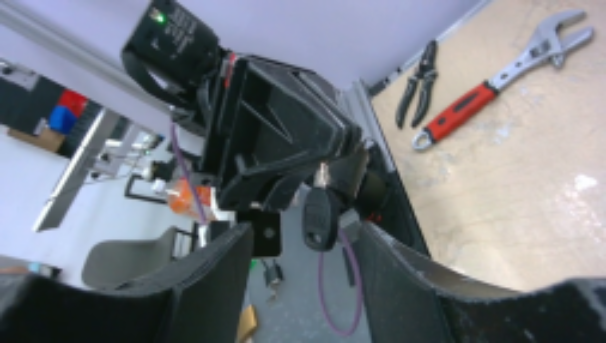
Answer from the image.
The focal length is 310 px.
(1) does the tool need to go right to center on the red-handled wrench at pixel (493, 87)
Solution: yes
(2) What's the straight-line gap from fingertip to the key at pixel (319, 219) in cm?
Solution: around 1.2 cm
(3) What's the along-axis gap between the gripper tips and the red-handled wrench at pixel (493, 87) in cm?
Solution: around 29.2 cm
